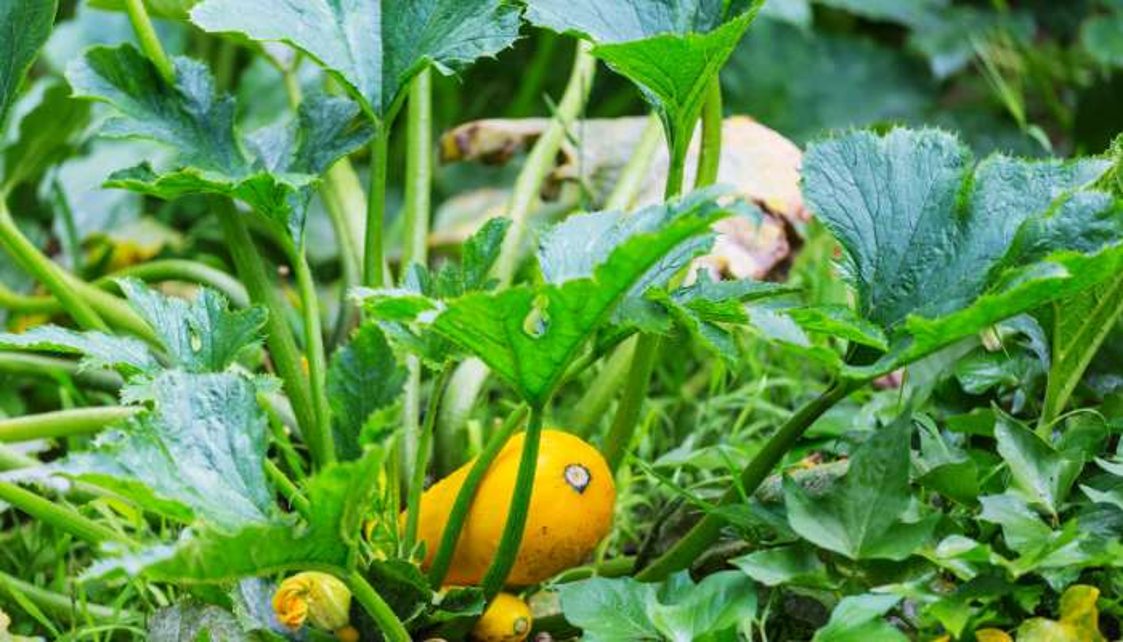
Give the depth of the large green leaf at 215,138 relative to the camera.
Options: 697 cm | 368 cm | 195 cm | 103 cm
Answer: 195 cm
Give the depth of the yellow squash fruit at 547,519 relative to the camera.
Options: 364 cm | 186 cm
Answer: 186 cm
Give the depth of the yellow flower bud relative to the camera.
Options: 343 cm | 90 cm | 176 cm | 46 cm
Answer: 176 cm
